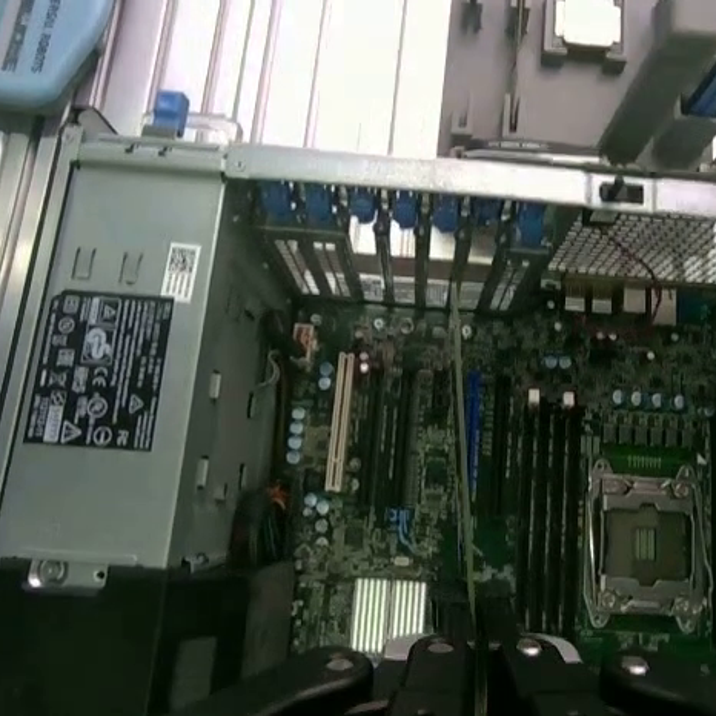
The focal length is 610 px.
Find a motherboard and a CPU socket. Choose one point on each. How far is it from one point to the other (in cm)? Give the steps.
Motherboard: at (601, 484), depth ≈ 38.1 cm
CPU socket: at (646, 546), depth ≈ 37.9 cm
Difference across the image ≈ 4.7 cm
Depth difference = 38.1 − 37.9 = 0.2 cm
Straight-line distance = √(difference across the image² + depth difference²) = √(4.7² + 0.2²) = 4.7 cm
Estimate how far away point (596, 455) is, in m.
0.390
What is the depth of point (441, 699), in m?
0.089
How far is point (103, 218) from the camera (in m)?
0.254
